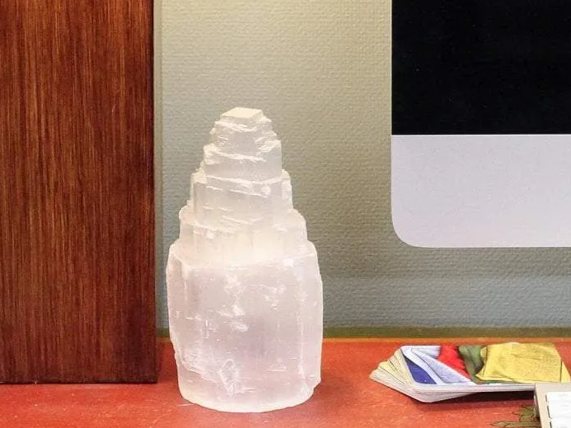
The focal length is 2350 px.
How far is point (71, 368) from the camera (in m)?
1.11
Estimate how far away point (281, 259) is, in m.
1.08
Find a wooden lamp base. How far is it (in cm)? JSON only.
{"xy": [49, 117], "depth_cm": 108.3}
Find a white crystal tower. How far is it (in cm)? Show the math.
Location: (243, 277)
Edges: (238, 107), (250, 408)
Apparent span = sqrt((250 - 238)^2 + (408 - 107)^2) = 301 px
Actual span: about 13.9 cm
Distance from the camera = focal length * actual span / apparent span = 2350 * 13.9 / 301 = 108.5 cm
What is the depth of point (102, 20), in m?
1.08
